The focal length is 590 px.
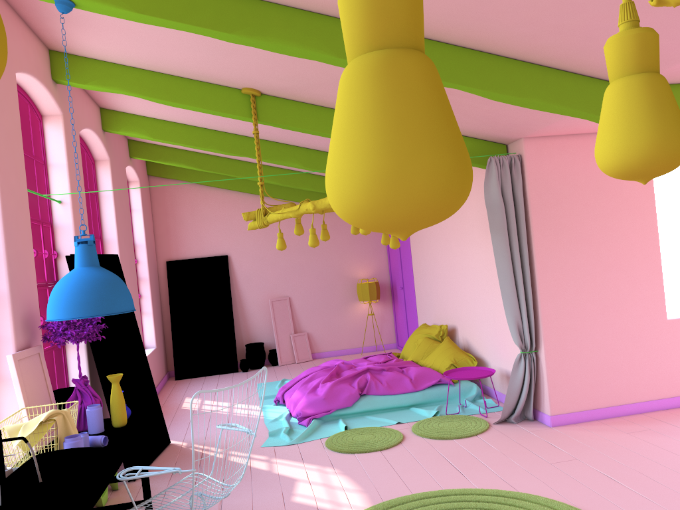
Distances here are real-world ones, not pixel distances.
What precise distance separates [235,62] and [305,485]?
145 inches

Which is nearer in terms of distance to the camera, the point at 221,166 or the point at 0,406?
the point at 0,406

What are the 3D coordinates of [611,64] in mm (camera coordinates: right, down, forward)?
(320, -232, 692)

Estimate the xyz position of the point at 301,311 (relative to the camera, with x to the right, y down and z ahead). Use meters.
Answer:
(-0.76, 0.98, 11.58)

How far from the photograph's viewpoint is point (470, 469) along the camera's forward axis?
5.02m

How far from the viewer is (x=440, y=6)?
3.56 m

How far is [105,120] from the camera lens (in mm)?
7511

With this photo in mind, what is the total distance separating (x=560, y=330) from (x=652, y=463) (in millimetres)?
1554

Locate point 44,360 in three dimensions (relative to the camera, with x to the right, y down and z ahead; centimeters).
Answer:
(-218, 72, 433)

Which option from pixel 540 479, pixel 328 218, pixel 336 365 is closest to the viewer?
pixel 540 479

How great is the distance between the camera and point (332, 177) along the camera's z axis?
1.27 ft

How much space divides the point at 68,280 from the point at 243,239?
7.90 metres

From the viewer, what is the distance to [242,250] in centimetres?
1141

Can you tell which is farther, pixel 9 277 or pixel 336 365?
pixel 336 365

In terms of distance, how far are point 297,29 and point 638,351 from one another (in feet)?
15.5

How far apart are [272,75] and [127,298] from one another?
2.57m

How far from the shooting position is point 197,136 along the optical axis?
25.3 feet

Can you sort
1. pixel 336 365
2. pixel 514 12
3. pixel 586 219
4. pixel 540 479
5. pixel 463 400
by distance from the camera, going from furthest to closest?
pixel 336 365, pixel 463 400, pixel 586 219, pixel 540 479, pixel 514 12

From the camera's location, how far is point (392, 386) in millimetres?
7261

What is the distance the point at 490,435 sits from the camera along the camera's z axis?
5.87 m

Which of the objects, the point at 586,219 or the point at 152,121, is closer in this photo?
the point at 586,219

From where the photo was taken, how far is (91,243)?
3.68 m

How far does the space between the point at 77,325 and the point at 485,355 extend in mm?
4968
